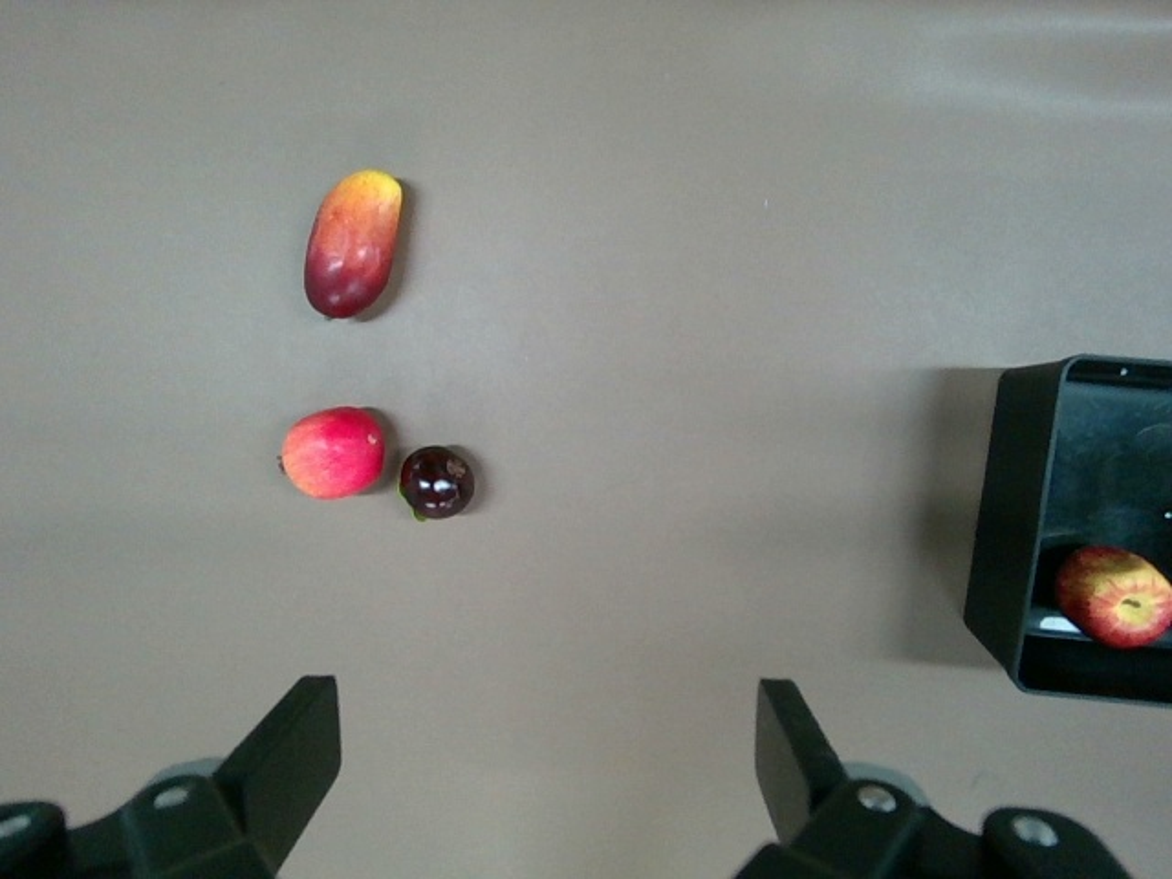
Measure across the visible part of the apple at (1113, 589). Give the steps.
Real size ≈ 7.5 cm
Endpoints: (1113, 548), (1113, 647)
Apparent size = 647 - 548 = 99 px
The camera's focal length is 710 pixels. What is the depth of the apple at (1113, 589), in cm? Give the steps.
Depth = focal length * real size / apparent size = 710 * 7.5 / 99 = 53.8 cm
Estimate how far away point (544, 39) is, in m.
0.567
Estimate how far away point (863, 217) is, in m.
0.567
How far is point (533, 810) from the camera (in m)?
0.645
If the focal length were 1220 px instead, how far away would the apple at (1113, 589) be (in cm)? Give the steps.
Depth = focal length * real size / apparent size = 1220 * 7.5 / 99 = 92.4 cm
